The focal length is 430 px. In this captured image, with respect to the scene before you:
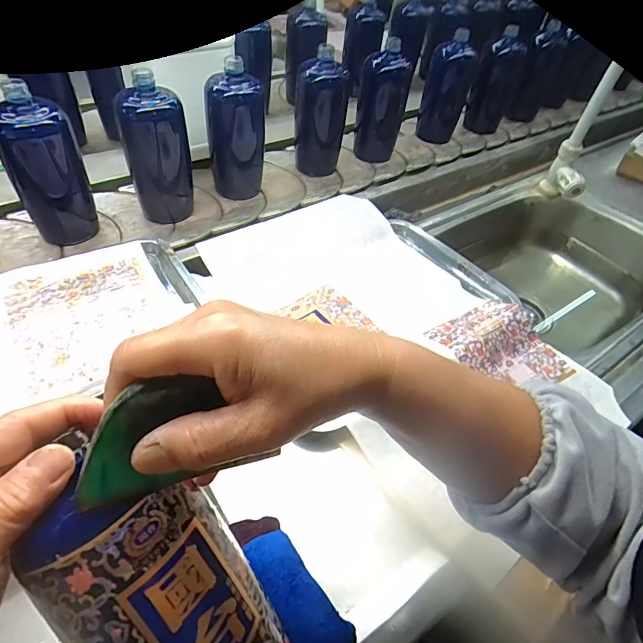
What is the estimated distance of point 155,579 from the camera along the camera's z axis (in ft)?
0.625

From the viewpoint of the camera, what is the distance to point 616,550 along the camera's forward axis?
231mm

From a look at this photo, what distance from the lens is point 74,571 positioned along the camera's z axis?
0.179 meters

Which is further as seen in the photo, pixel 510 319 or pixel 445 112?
pixel 445 112

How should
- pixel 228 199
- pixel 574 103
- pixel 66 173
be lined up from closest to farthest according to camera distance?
pixel 66 173 → pixel 228 199 → pixel 574 103

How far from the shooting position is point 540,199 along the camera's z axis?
830 mm

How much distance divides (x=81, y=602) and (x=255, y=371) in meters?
0.121

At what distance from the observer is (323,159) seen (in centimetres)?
74.9

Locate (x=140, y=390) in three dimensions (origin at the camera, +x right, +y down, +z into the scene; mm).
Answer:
(-75, 28, 179)

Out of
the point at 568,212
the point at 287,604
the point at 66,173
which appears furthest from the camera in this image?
the point at 568,212

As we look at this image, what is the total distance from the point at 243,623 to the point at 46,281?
43.9 cm

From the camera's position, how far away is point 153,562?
19.0 centimetres

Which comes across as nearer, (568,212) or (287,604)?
(287,604)

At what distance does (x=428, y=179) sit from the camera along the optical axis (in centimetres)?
77.0

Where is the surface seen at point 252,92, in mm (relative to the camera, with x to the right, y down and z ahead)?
(-97, -319, 604)

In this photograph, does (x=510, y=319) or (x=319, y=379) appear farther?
(x=510, y=319)

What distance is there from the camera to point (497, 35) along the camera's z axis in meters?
0.872

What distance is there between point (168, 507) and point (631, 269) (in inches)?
37.76

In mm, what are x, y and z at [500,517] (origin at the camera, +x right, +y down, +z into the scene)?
(99, 109, 241)

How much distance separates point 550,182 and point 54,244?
33.82 inches

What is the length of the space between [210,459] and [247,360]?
0.045 metres

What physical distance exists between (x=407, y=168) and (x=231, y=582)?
2.451ft

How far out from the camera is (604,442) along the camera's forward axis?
0.766 ft
